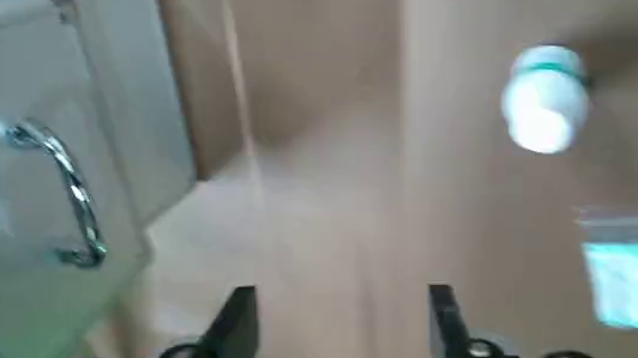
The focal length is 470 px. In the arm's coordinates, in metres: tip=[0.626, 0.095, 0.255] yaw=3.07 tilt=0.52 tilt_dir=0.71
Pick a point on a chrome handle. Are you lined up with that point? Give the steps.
Chrome handle: pixel (29, 133)
Going straight down, the gripper lands at: (480, 72)
Offset right in the picture ≈ -0.251 m
Offset up in the picture ≈ -0.010 m
Picture right, in the arm's axes = (cos(yaw), sin(yaw)) = (cos(3.07), sin(3.07)) = (-0.997, 0.072)
Picture up, in the arm's axes = (-sin(yaw), cos(yaw)) = (-0.072, -0.997)
Move = offset right * picture right + offset up * picture up = -0.251 * (-0.997, 0.072) + (-0.010) * (-0.072, -0.997) = (0.251, -0.008) m
New position = tip + move = (0.626, 0.095) + (0.251, -0.008) = (0.877, 0.087) m
Distance to move = sqrt(0.251^2 + (-0.008)^2) = 0.251 m
Lined up (within 0.02 m)? 0.251 >= 0.02, so no
